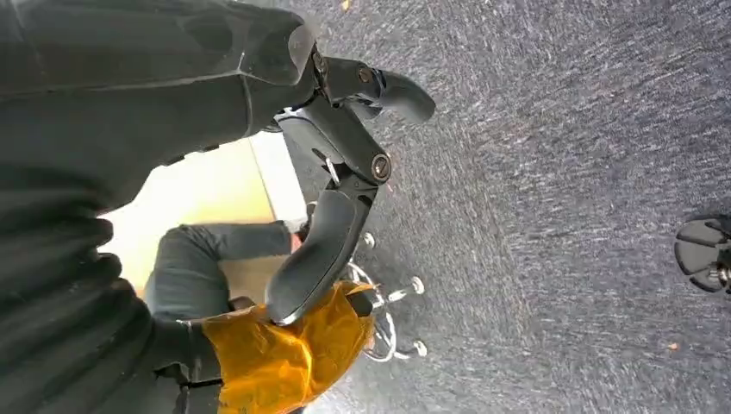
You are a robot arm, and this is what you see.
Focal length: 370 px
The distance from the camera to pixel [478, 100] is 0.477 meters.
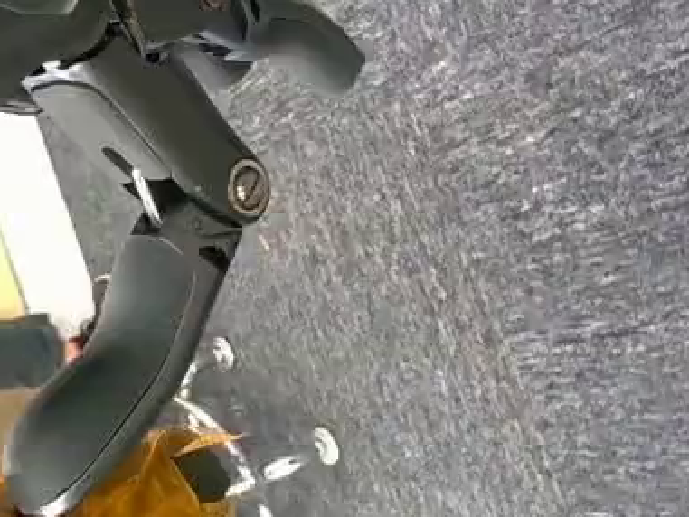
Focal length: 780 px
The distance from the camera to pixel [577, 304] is 0.500 meters.
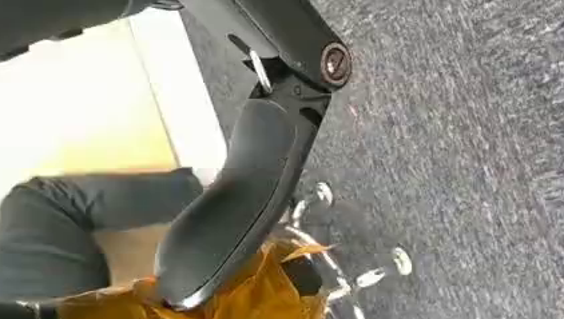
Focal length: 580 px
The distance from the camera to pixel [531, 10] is 0.446 meters.
